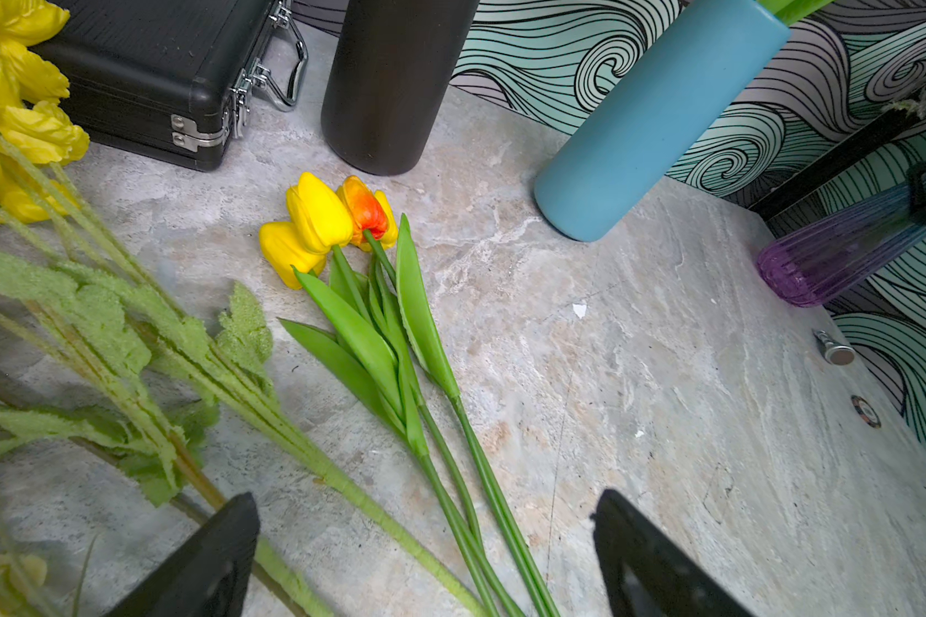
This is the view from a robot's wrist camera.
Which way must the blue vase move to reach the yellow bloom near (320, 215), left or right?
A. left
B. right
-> A
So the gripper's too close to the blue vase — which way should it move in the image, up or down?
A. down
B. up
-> A
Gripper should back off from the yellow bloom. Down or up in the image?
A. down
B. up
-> A
